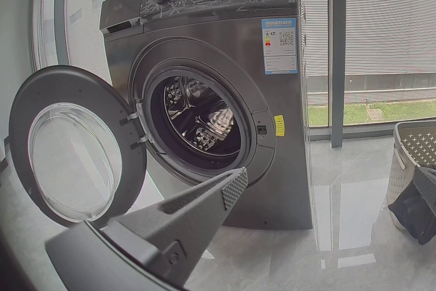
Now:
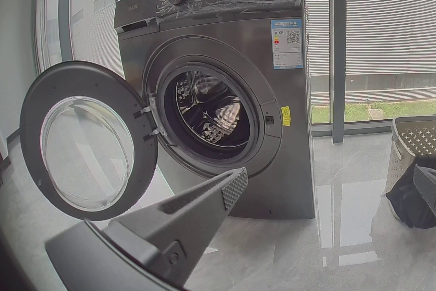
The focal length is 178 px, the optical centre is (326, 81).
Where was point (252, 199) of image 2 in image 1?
[246, 210]
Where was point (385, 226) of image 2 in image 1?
[386, 236]
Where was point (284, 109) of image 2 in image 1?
[277, 118]
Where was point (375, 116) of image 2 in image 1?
[374, 117]
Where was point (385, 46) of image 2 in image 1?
[386, 46]
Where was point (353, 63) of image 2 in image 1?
[352, 63]
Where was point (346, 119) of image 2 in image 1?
[345, 122]
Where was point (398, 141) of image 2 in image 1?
[401, 149]
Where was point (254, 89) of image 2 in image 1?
[244, 97]
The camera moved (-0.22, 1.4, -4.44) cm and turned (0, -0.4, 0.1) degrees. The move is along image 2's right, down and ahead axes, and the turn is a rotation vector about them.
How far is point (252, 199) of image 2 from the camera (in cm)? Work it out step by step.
Same point in image 1: (246, 210)
Lens distortion: too large to triangulate
Depth by eye: about 52.3 cm
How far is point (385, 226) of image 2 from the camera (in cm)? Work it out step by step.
Same point in image 1: (386, 236)
Lens distortion: too large to triangulate
Depth by eye: about 54.4 cm
